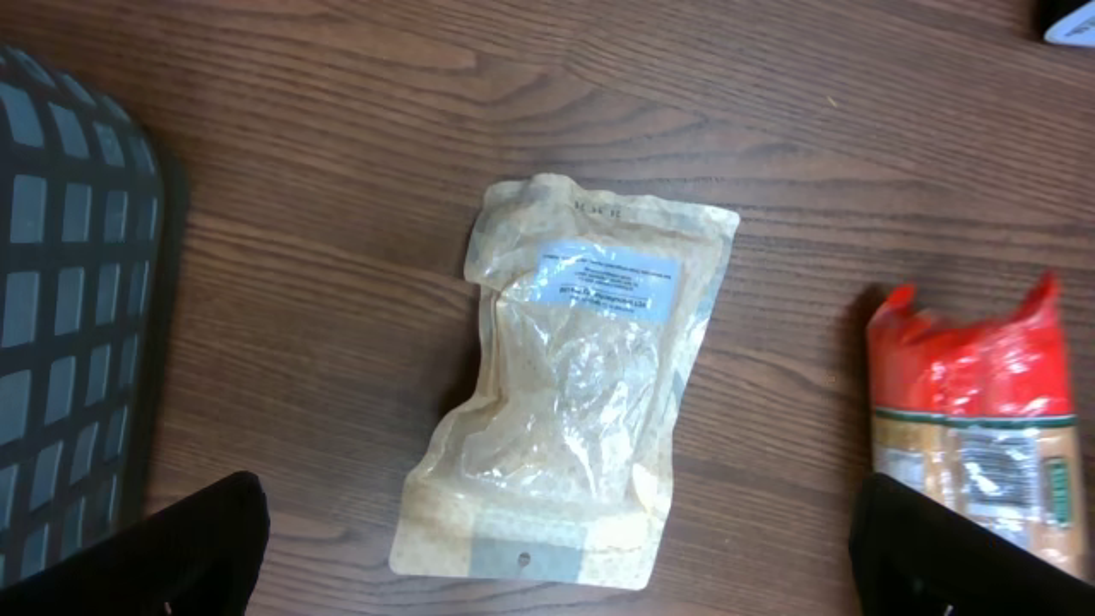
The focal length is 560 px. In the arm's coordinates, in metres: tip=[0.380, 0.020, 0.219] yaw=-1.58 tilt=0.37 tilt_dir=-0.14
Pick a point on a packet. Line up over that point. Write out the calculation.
Packet: pixel (538, 490)
Going straight down, the gripper lands at: (529, 340)
Error right in the picture ≈ 0.005 m
Error up in the picture ≈ -0.080 m
Picture right, in the arm's axes = (cos(yaw), sin(yaw)) = (cos(-1.58), sin(-1.58)) = (-0.009, -1.000)
Picture up, in the arm's axes = (-sin(yaw), cos(yaw)) = (1.000, -0.009)
Move = error right × picture right + error up × picture up = 0.005 × (-0.009, -1.000) + (-0.080) × (1.000, -0.009) = (-0.080, -0.004) m
Target = tip + move = (0.380, 0.020) + (-0.080, -0.004) = (0.300, 0.016) m
Distance to move = √((-0.080)² + (-0.004)²) = 0.080 m
Lined up before the move (within 0.02 m)? 0.080 ≥ 0.02, so no
